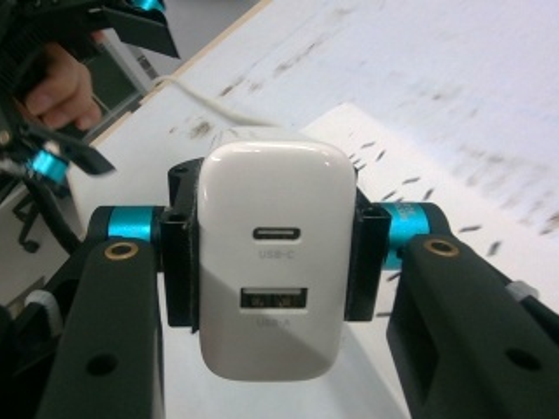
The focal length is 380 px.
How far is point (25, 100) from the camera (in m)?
0.21
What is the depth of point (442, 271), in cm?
6.8
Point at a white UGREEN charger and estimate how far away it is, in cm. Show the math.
Position in the image: (276, 178)
Edges: (200, 254), (348, 254)
Size in the image = 348 - 200 = 148 px
Actual size ≈ 3.3 cm
Distance from the camera = focal length × actual size / size in the image = 380 × 3.3 / 148 = 8.5 cm
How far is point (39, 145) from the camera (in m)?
0.18
